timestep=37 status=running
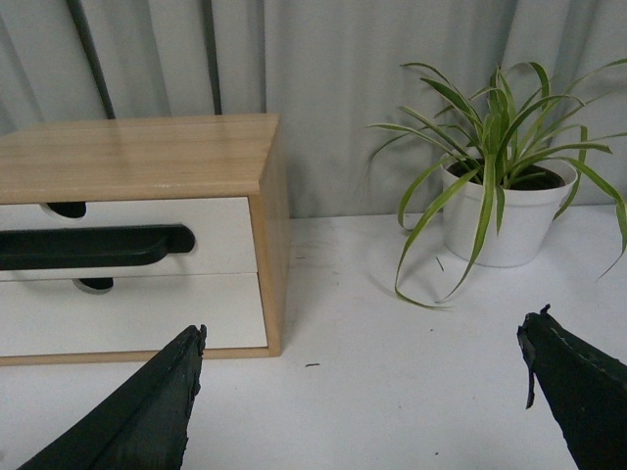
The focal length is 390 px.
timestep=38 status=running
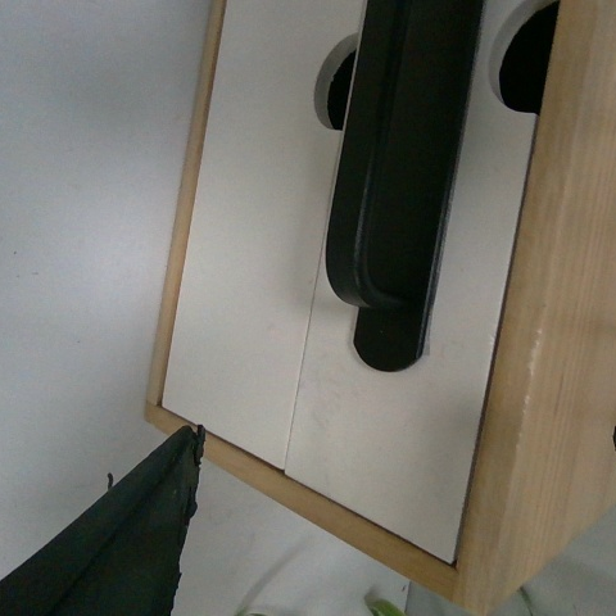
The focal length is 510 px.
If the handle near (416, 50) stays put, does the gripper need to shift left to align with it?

No

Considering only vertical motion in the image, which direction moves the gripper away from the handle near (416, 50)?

Down

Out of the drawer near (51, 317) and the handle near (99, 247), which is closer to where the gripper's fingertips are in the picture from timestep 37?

The handle

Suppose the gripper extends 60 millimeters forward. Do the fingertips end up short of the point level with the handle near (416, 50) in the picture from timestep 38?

Yes

